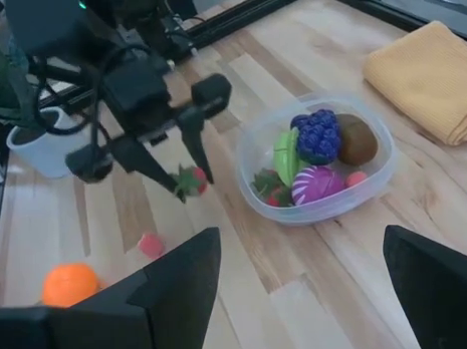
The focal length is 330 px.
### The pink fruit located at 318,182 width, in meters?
around 0.034 meters

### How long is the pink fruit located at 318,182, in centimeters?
around 5.0 centimeters

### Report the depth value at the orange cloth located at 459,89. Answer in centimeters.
around 39.2 centimeters

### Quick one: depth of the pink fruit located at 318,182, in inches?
around 12.9 inches

